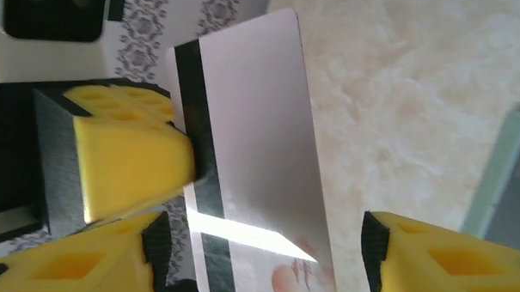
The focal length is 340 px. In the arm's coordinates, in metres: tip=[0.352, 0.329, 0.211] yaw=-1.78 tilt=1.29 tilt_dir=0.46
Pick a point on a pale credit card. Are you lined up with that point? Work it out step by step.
Pale credit card: pixel (256, 149)
Where the gripper would land, going straight down: (267, 228)
Offset right in the picture ≈ 0.007 m (measured parallel to the ground, though from here the point appears left of the landing spot)
Offset up in the picture ≈ 0.021 m
Picture right, in the arm's axes = (cos(yaw), sin(yaw)) = (cos(-1.78), sin(-1.78)) = (-0.208, -0.978)
Picture up, in the arm's axes = (-sin(yaw), cos(yaw)) = (0.978, -0.208)
Move = offset right * picture right + offset up * picture up = 0.007 * (-0.208, -0.978) + 0.021 * (0.978, -0.208) = (0.019, -0.011) m
Goal = tip + move = (0.352, 0.329) + (0.019, -0.011) = (0.371, 0.318) m
Distance to move = sqrt(0.019^2 + (-0.011)^2) = 0.022 m
Lined up (within 0.02 m)? 0.022 >= 0.02, so no
